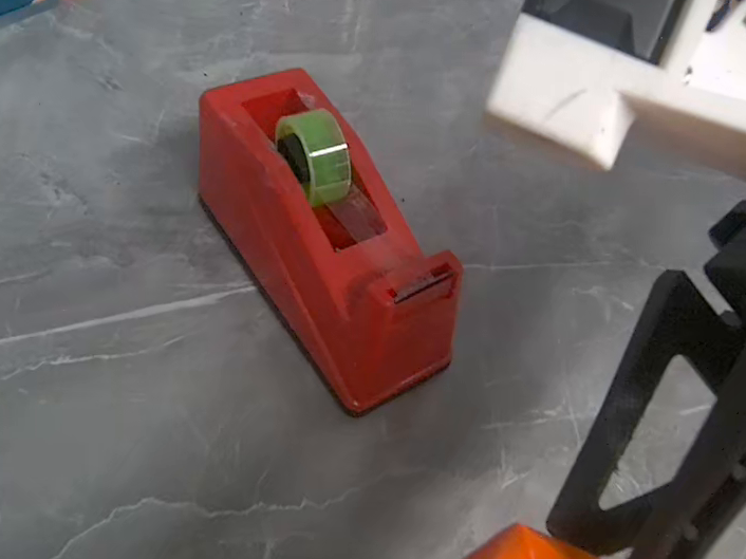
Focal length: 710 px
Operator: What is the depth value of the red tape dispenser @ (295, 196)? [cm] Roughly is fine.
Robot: I'd estimate 31 cm.
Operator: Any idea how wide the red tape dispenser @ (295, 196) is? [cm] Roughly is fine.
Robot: Around 8 cm across.
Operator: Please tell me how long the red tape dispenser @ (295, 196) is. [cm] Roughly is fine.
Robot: 16 cm end to end.
